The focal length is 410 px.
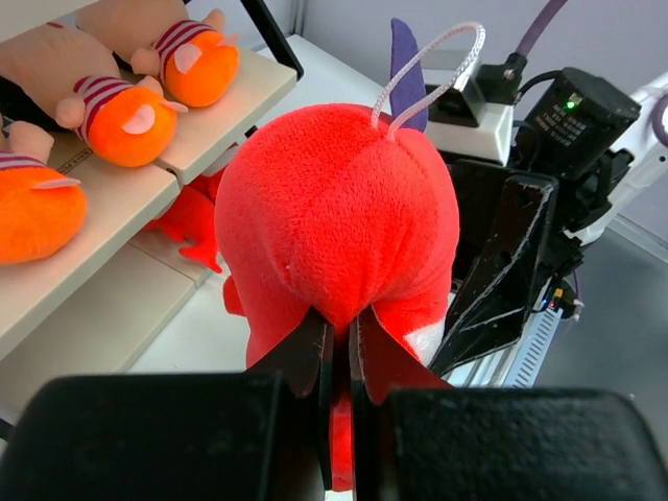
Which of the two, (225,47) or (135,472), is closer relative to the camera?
(135,472)

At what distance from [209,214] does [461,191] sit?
41.3cm

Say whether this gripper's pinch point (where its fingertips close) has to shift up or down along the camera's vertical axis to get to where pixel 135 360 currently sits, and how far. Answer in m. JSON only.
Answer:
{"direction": "down", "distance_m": 0.118}

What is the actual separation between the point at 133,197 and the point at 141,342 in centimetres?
21.9

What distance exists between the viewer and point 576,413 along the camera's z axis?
0.104ft

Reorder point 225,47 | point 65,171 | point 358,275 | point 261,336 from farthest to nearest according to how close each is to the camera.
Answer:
point 225,47, point 65,171, point 261,336, point 358,275

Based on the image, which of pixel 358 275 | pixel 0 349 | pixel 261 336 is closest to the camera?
pixel 358 275

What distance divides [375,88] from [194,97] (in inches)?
24.53

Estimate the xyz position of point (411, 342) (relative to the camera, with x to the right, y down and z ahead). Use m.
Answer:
(0.025, 0.031, 0.139)

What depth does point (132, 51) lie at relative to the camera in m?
0.419

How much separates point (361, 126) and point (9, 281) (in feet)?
1.077

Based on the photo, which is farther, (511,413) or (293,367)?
(293,367)

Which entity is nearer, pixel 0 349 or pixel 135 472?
pixel 135 472

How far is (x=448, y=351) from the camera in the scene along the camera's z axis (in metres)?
0.219

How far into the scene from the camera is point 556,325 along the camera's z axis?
2.240 ft

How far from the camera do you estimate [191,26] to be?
16.83 inches

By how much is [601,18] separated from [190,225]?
2.434 ft

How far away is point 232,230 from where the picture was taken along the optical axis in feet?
0.407

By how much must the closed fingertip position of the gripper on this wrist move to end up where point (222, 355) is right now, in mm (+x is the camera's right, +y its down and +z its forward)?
(-155, 119, 389)

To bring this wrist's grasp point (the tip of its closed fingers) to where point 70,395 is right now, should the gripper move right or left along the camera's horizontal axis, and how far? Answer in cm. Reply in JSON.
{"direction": "left", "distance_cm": 2.3}

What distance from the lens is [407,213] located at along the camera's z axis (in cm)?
11.4

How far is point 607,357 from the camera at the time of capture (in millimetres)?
669

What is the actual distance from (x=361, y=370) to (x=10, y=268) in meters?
0.351

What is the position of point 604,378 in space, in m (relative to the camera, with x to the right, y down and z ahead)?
(0.426, 0.204, 0.647)

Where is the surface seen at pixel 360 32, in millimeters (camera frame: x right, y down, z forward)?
(50, -515, 955)

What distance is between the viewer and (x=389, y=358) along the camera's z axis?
85 millimetres

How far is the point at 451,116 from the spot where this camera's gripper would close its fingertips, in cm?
14.5
